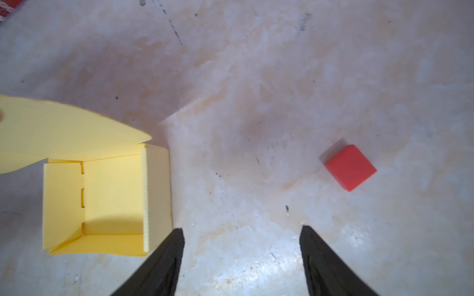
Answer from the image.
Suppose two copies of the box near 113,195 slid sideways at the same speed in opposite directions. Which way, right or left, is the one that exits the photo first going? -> left
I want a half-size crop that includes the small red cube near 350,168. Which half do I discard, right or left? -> left
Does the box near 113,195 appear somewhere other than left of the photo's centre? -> no
